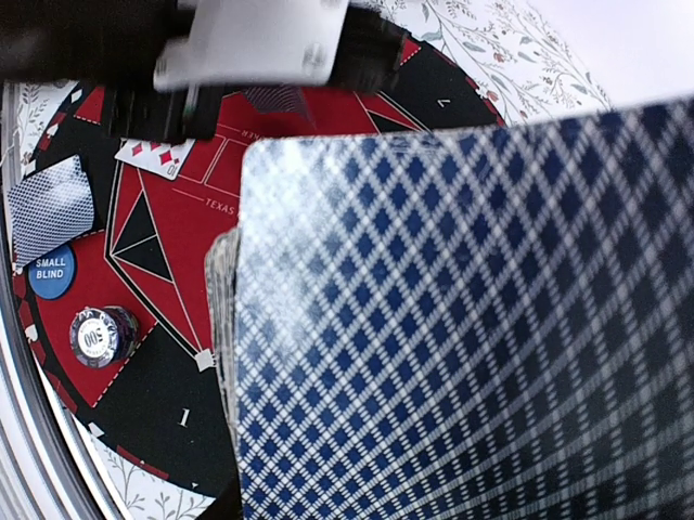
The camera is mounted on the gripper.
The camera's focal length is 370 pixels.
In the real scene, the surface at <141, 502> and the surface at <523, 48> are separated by 62.6cm, point to point.
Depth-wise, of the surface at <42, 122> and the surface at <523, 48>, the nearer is the surface at <42, 122>.
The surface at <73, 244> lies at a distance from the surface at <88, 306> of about 5.4cm.
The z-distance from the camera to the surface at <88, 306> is 23.1cm.
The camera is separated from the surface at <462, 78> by 35.0cm.
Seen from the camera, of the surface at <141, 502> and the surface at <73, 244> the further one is the surface at <73, 244>.
